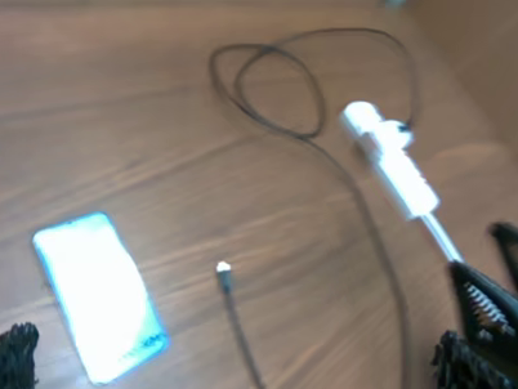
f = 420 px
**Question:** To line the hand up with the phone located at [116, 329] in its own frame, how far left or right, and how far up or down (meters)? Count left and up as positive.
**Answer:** +0.120, -0.209

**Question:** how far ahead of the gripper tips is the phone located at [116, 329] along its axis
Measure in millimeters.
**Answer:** 237

